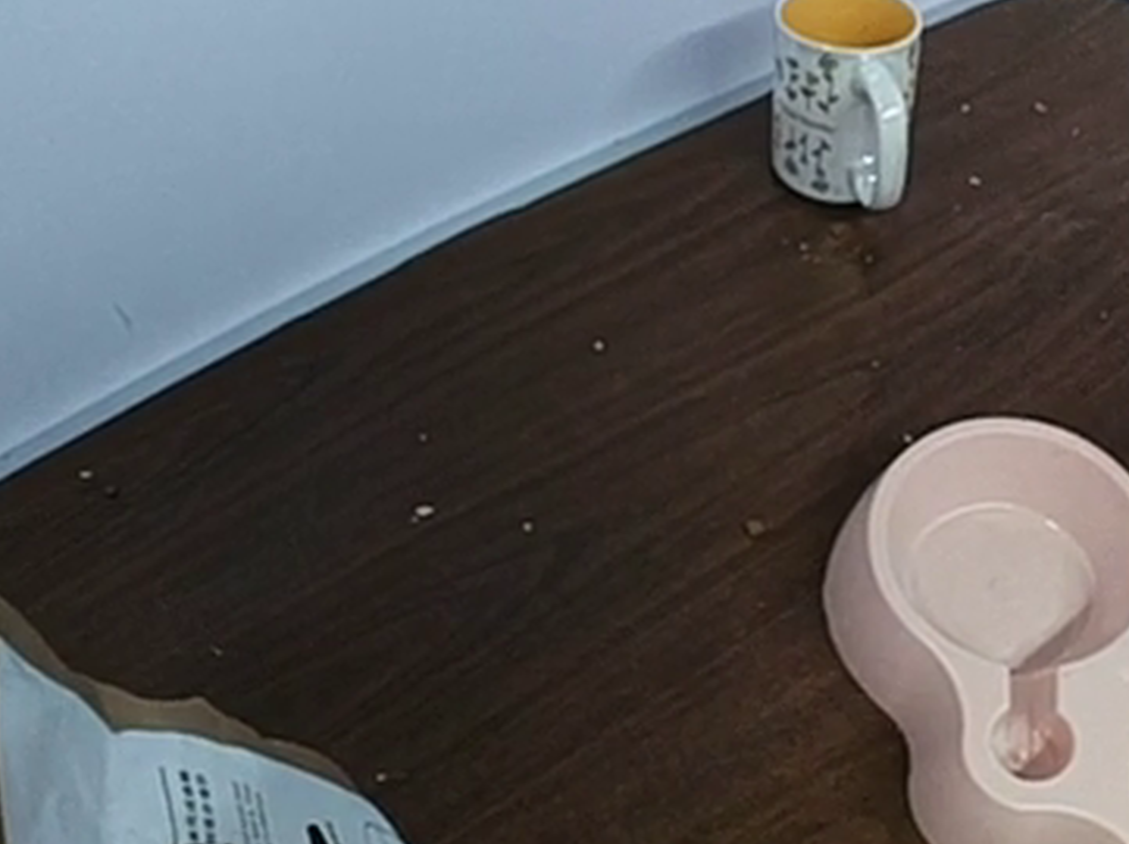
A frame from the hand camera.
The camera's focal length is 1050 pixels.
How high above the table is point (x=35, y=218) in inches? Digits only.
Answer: 4.9
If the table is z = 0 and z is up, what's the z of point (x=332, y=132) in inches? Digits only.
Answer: 3.5
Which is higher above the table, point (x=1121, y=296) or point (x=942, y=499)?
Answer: point (x=942, y=499)
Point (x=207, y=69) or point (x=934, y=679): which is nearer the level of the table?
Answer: point (x=934, y=679)
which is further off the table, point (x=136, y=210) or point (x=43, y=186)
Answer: point (x=43, y=186)
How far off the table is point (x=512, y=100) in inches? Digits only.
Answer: 2.3
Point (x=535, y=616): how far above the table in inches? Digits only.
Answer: 0.0
